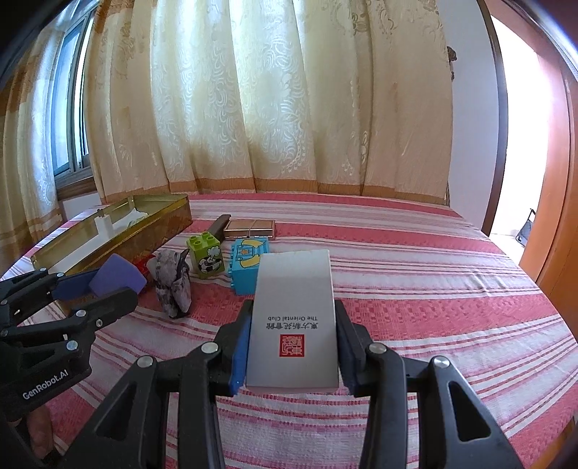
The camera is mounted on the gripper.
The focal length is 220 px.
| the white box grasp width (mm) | 39 |
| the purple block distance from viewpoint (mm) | 120 |
